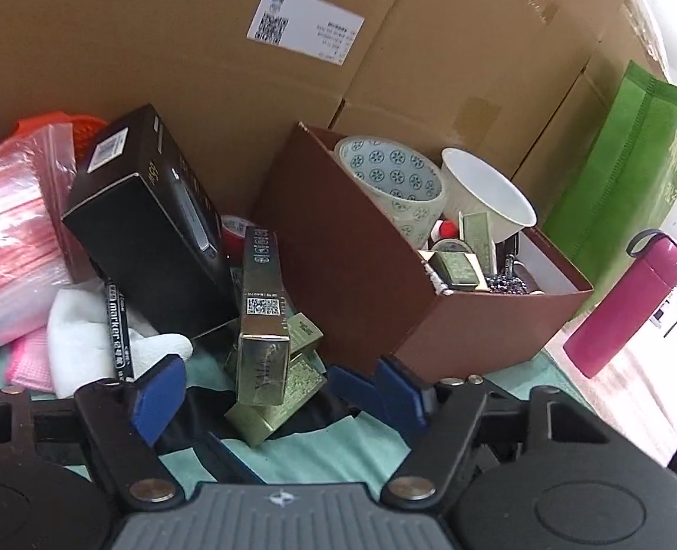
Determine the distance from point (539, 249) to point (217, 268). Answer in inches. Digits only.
13.8
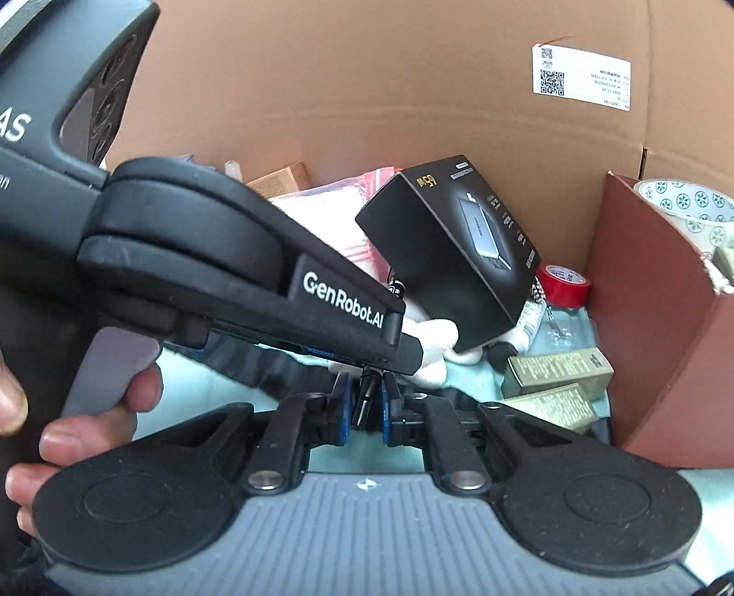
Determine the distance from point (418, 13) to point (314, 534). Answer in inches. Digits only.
10.0
